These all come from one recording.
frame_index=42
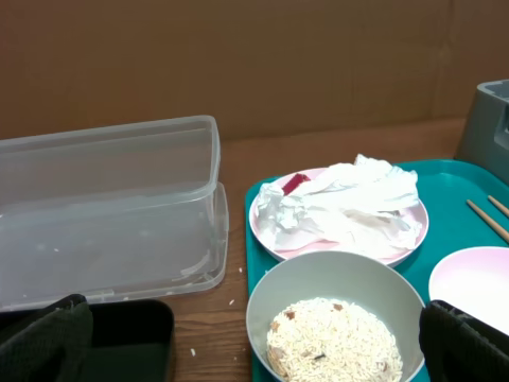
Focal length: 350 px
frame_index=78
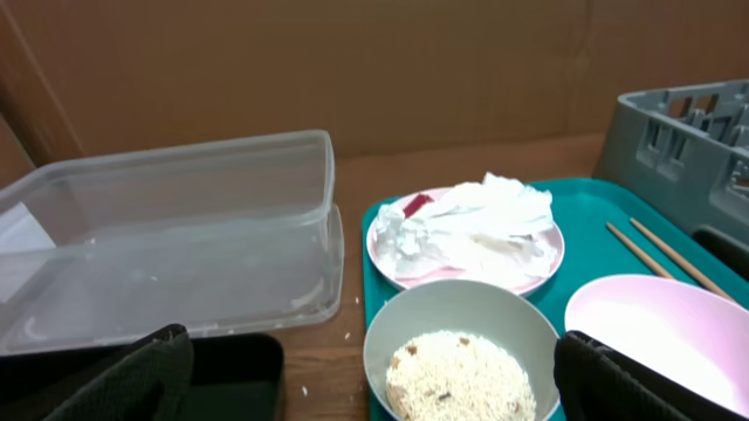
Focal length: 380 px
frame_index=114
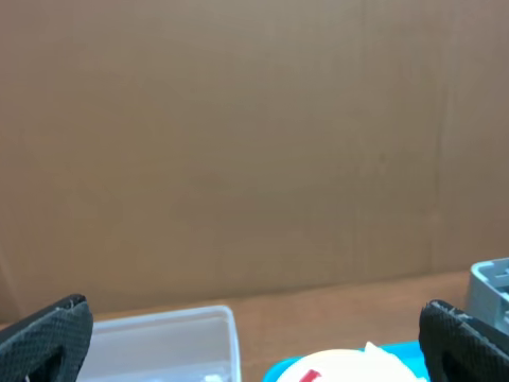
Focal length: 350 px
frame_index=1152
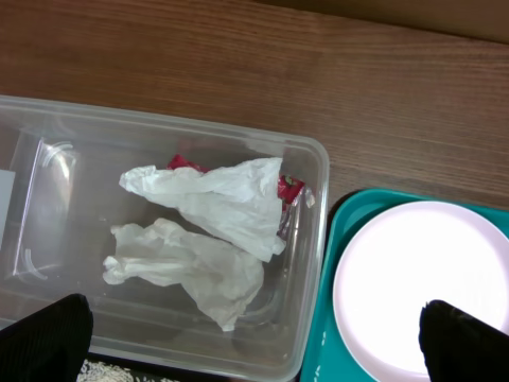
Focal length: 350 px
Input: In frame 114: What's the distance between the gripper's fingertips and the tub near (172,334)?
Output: 40.8 cm.
